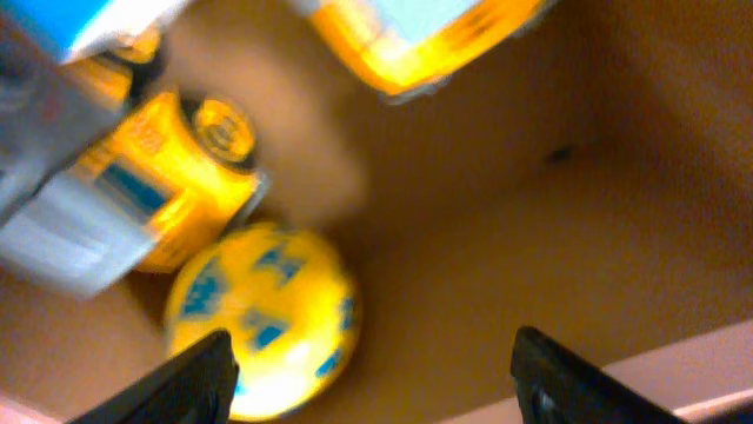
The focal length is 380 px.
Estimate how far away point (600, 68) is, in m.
0.14
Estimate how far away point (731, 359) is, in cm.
8.5
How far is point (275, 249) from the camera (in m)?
0.13
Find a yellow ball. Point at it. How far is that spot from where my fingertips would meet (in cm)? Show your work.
Where the fingertips would meet: at (374, 348), depth ≈ 9.5 cm
Yellow ball: at (265, 287), depth ≈ 12.3 cm
Forward = object depth - fingertip depth = 12.3 - 9.5 = 2.8 cm
Right of the fingertips ≈ -3.5 cm
Down from the fingertips ≈ -1.0 cm
Total distance = √(forward² + right² + down²) = √(2.8² + (-3.5)² + (-1.0)²) = 4.6 cm
